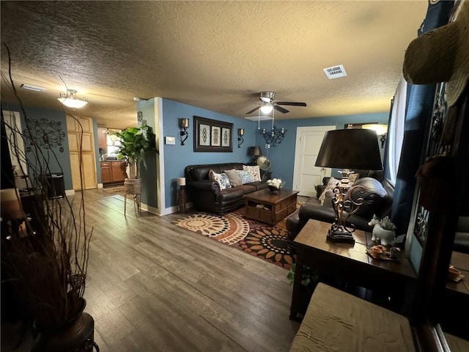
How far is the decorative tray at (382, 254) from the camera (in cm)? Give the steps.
Edge pixels: (365, 250), (398, 255)
Actual size ~ 20.1 cm
Size in pixels = sqrt((398 - 365)**2 + (255 - 250)**2) = 33 px
Focal length ~ 190 px
Depth = focal length * actual size / size in pixels = 190 * 20.1 / 33 = 115.7 cm
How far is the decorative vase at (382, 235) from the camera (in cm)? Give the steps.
Edge pixels: (372, 229), (394, 240)
Actual size ~ 15.3 cm
Size in pixels = sqrt((394 - 372)**2 + (240 - 229)**2) = 25 px
Depth = focal length * actual size / size in pixels = 190 * 15.3 / 25 = 116.3 cm
